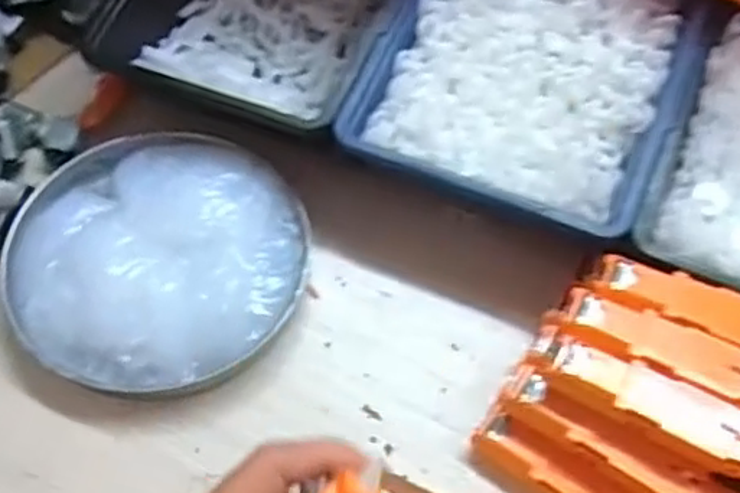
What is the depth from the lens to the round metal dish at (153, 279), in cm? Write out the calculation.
Edge pixels: (0, 264), (308, 264)
Real size parallel to the image plane ≈ 15.3 cm
Apparent size = 308 − 0 = 308 px
Focal length ≈ 840 px
Distance = focal length × real size ÷ apparent size = 840 × 15.3 ÷ 308 = 41.7 cm
